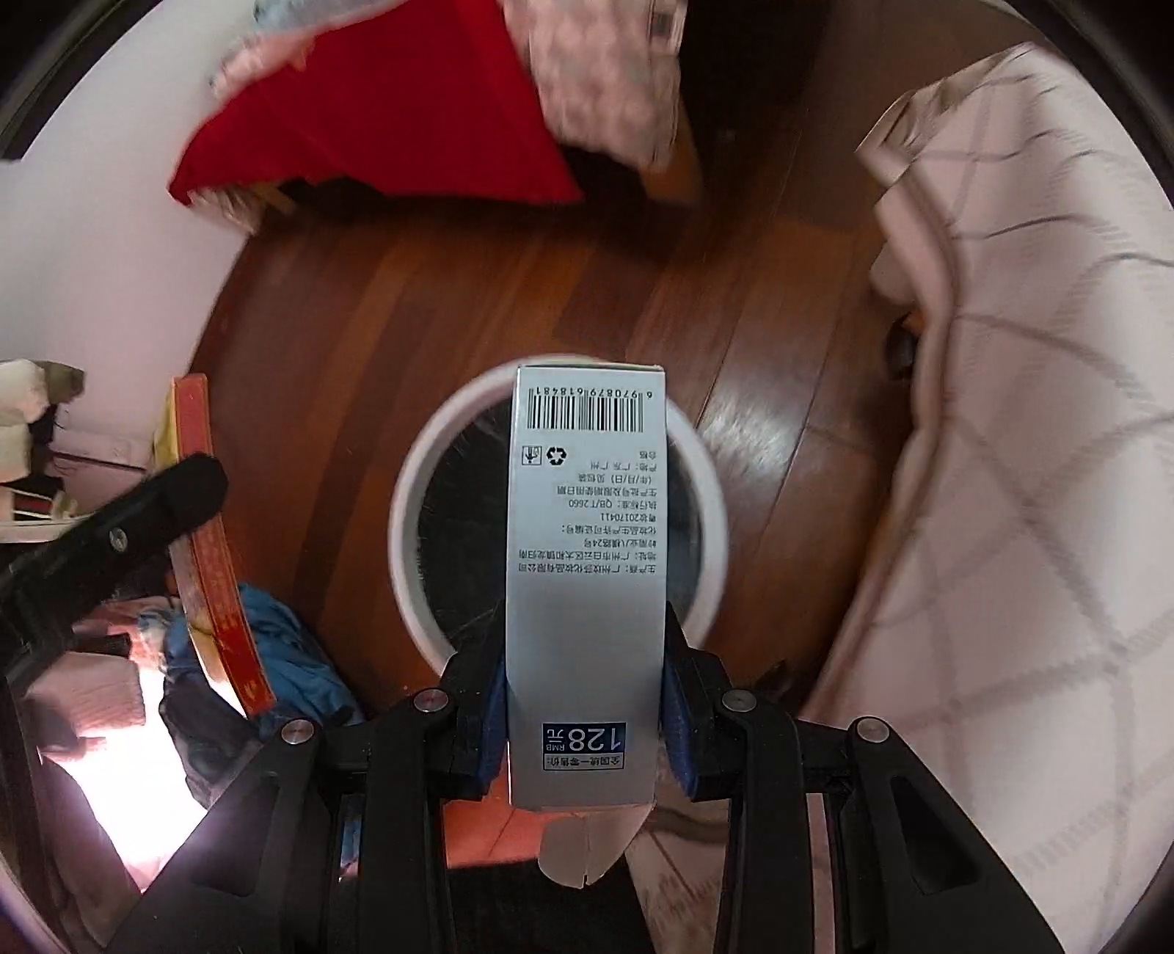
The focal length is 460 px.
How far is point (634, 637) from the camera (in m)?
0.096
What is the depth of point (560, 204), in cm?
64.7
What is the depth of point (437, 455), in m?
0.342
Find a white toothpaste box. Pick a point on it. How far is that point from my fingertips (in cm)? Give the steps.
Where the fingertips would meet: pixel (586, 624), depth ≈ 12.9 cm
White toothpaste box: pixel (588, 461), depth ≈ 9.9 cm
Forward = object depth − fingertip depth = 9.9 − 12.9 = -3.0 cm
Right of the fingertips ≈ 0.0 cm
Down from the fingertips ≈ -4.5 cm
Distance = √(forward² + right² + down²) = √((-3.0)² + 0.0² + (-4.5)²) = 5.4 cm
